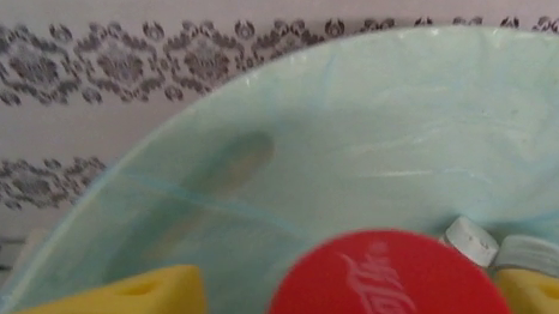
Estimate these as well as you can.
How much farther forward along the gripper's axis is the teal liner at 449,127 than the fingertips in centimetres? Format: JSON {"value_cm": 13.7}
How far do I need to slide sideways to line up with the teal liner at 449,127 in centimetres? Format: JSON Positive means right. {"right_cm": 4.9}
